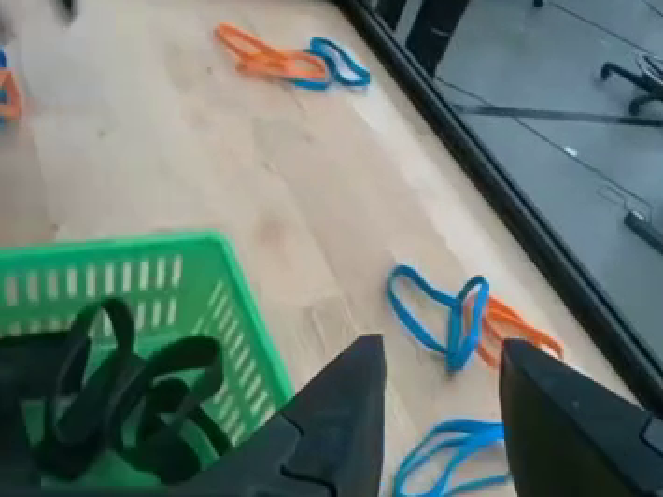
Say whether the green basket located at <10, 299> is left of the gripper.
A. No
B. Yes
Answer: B
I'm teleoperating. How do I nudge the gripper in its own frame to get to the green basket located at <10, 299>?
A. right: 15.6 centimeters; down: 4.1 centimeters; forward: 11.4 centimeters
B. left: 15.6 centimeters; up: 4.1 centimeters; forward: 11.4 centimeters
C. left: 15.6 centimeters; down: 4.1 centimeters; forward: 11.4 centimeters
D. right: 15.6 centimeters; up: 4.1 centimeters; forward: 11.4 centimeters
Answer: C
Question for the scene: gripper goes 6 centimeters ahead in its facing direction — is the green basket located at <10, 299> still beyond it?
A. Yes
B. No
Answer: A
